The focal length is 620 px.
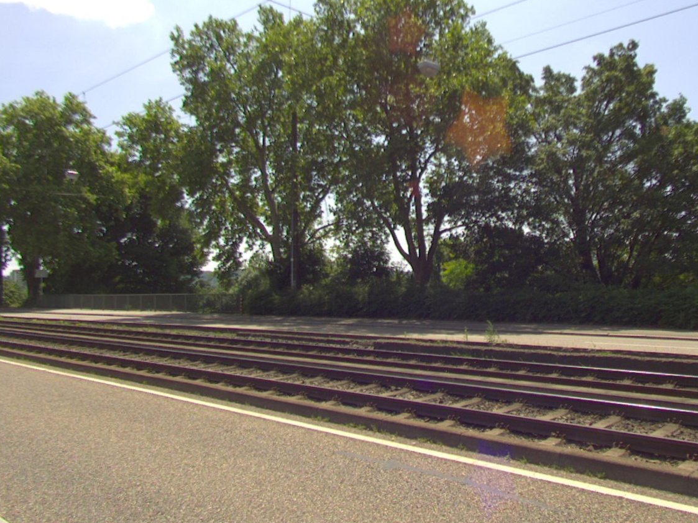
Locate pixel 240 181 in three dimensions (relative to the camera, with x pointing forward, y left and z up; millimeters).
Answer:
(41379, 6916, 5026)

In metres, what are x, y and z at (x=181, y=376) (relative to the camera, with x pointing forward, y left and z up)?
(13.35, 3.45, -2.33)

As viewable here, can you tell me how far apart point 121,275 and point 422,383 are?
63.8 m

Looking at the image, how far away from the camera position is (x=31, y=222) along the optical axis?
226 ft

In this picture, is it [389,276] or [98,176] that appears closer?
[389,276]

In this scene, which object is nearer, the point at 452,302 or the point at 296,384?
the point at 296,384

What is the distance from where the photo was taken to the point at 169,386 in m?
11.6

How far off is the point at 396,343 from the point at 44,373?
354 inches

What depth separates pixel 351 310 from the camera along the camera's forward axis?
3084 cm

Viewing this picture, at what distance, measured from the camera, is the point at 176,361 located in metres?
14.9

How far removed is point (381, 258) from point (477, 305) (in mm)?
15269

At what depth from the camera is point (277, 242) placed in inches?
1506

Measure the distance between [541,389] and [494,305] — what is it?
15.7 m

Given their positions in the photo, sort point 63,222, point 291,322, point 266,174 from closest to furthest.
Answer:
point 291,322, point 266,174, point 63,222

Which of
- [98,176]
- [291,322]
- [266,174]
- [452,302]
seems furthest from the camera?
[98,176]

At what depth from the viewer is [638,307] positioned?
21020 mm

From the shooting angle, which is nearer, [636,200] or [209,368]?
[209,368]

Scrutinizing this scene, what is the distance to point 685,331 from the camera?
1967cm

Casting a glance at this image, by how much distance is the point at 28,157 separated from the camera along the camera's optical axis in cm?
6285

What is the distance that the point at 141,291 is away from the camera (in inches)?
2942

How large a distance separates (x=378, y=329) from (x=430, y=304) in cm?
313

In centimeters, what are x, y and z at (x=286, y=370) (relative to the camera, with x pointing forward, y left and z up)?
(1273, 125, -215)

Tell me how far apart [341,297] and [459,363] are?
61.3 ft
